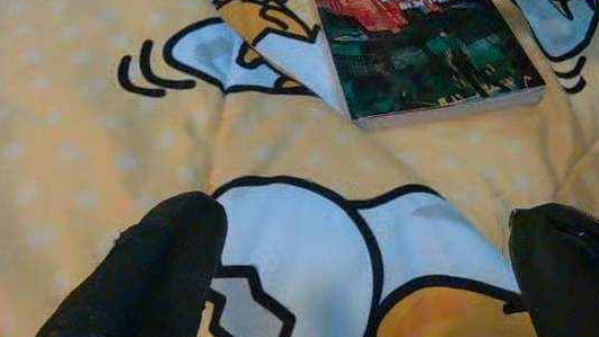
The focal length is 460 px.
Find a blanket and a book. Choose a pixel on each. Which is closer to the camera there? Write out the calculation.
Blanket: pixel (301, 285), depth ≈ 22.4 cm
Book: pixel (419, 25), depth ≈ 35.7 cm
Depths: 22.4 < 35.7
Closer: blanket
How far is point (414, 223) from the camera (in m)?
0.243
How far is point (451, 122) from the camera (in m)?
0.310
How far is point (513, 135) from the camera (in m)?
0.309
